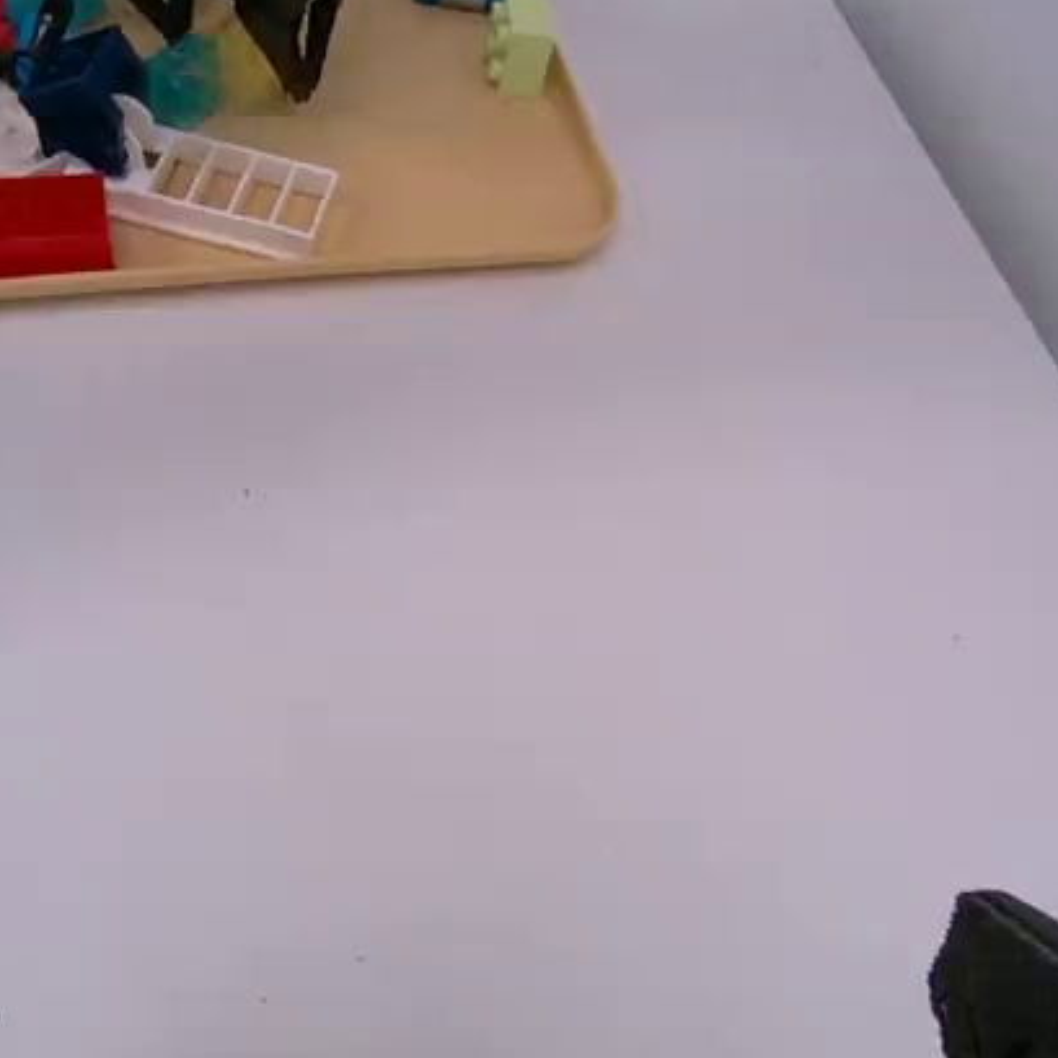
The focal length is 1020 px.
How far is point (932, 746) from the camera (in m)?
0.339
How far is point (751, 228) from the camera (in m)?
0.444
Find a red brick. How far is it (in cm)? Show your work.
Position in the image: (14, 228)
Edge pixels: (8, 178), (15, 279)
Span in pixels = √((15 − 8)² + (279 − 178)²) = 101 px
True span ≈ 3.5 cm
Distance from the camera = focal length × true span ÷ span in pixels = 1020 × 3.5 ÷ 101 = 35.3 cm
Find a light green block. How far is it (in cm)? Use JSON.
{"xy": [518, 45], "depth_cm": 43.4}
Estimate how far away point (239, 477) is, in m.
0.347
